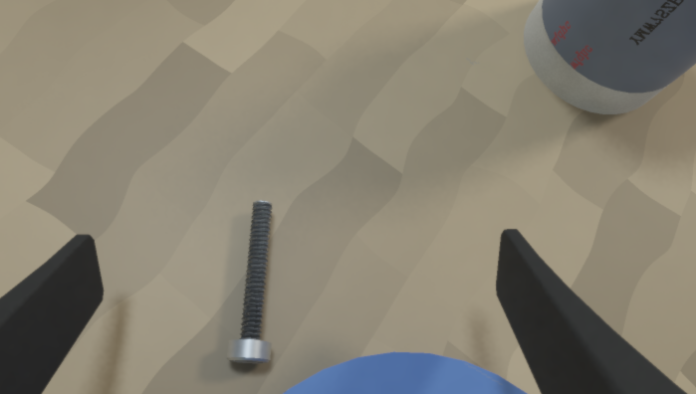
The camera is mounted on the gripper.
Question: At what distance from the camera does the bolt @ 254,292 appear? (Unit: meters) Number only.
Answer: 0.154

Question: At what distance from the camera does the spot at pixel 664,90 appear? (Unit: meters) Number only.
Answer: 0.210

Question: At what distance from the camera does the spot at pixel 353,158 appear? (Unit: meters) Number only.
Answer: 0.181

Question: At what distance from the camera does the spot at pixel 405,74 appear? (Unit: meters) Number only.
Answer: 0.196

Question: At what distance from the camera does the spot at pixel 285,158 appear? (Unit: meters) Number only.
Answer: 0.178

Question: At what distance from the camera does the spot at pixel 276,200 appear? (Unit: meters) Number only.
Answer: 0.173

